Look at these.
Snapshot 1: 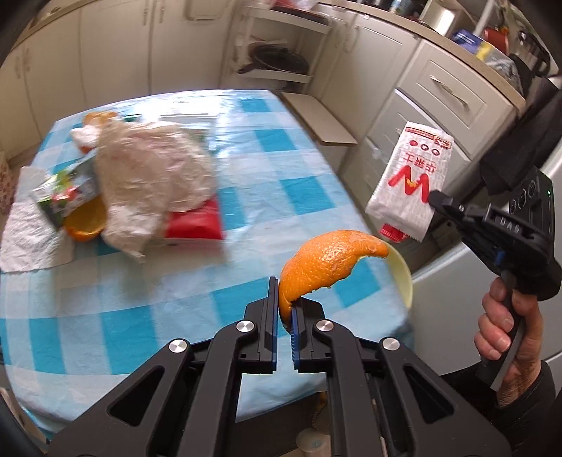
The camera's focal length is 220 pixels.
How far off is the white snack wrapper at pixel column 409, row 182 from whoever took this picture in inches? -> About 7.5 inches from the camera.
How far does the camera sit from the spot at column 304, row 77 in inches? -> It's roughly 32.7 inches from the lens.
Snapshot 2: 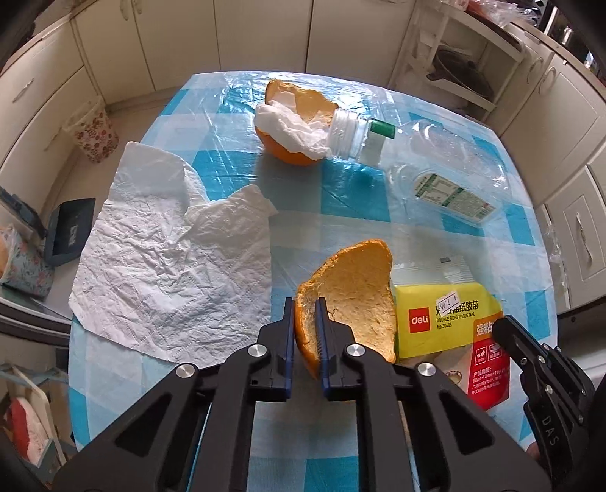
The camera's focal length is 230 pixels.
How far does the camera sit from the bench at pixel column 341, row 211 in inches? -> I'd estimate 6.8 inches.
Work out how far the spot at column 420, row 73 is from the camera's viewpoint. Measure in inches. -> It's 22.3 inches away.
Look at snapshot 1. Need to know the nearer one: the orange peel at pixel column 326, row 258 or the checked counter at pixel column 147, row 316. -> The nearer one is the orange peel.
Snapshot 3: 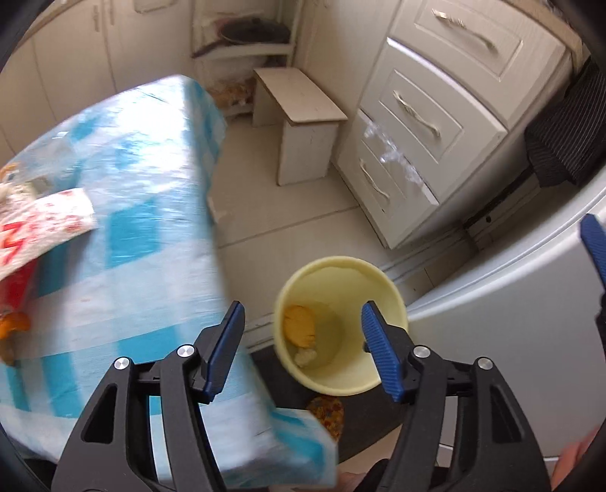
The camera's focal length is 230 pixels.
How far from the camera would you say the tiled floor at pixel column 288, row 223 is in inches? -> The camera is 27.1 inches from the tiled floor at pixel column 288, row 223.
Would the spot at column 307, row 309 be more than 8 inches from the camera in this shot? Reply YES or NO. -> YES
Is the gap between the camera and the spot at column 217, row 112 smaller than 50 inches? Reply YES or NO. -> YES
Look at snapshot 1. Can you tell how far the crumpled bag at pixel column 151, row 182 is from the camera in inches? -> Roughly 6.5 inches from the viewpoint.
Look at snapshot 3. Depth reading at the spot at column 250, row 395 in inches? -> Close to 5.0 inches.
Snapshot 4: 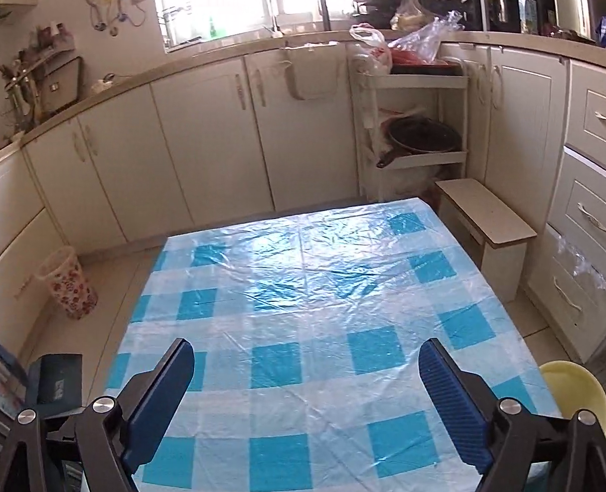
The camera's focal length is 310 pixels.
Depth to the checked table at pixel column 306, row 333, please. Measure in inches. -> I'd say 13.7 inches.
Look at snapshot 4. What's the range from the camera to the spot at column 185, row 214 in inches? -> I'd estimate 50.5 inches.
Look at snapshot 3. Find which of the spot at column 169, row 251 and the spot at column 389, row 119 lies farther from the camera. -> That would be the spot at column 389, row 119.
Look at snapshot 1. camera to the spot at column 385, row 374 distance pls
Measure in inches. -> Roughly 2.1 inches from the viewpoint.
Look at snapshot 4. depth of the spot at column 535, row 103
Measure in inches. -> The camera is 22.4 inches from the spot at column 535, row 103.
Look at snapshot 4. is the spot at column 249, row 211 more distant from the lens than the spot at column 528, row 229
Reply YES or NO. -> YES
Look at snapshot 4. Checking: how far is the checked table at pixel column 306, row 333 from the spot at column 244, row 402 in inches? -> That's roughly 4.3 inches.
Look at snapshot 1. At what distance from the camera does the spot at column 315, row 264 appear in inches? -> 3.8 inches or so.
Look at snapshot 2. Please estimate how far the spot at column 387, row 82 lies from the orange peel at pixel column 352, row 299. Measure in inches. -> approx 41.6 inches
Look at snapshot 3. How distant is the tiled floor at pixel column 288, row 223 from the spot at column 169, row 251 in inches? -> I'd say 21.2 inches.
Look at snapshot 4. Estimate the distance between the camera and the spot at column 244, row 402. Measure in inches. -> 11.1 inches or so.
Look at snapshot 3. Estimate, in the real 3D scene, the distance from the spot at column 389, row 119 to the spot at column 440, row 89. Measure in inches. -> approx 6.4 inches
